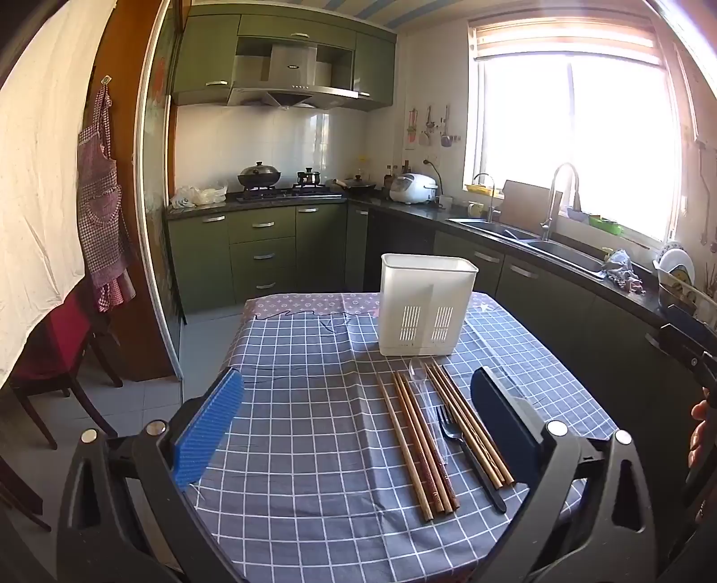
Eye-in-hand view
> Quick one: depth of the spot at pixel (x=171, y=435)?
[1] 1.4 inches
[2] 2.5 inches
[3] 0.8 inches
2
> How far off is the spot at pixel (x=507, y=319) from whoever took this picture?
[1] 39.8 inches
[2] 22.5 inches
2
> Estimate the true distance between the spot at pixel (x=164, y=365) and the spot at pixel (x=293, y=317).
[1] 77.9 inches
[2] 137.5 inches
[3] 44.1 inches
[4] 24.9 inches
3
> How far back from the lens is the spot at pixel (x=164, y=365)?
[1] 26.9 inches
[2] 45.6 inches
2
